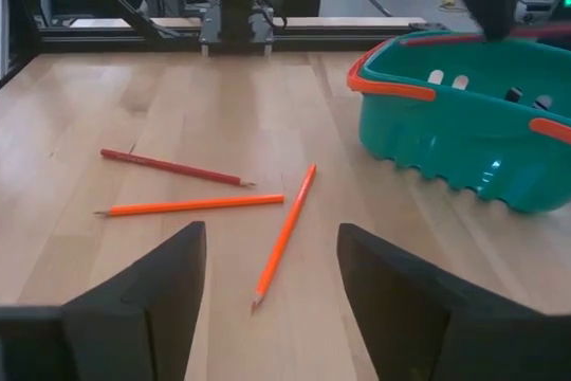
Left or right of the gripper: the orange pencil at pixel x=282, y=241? Right
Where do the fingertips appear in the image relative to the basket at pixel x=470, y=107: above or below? Below
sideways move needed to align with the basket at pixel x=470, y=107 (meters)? Right 0.170 meters
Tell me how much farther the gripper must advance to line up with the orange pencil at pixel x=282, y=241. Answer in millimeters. 157 millimeters
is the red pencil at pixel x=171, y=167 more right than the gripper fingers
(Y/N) N
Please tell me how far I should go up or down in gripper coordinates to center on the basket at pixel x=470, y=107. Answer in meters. Up 0.021 meters
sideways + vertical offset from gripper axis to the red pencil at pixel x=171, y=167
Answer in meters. Left 0.081 meters, down 0.049 meters
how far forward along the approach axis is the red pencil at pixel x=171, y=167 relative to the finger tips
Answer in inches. 9.7 inches
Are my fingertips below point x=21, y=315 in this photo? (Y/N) N
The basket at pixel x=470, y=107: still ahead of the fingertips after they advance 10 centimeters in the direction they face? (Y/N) Y
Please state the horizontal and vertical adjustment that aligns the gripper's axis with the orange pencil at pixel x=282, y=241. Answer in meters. Right 0.025 meters, down 0.086 meters
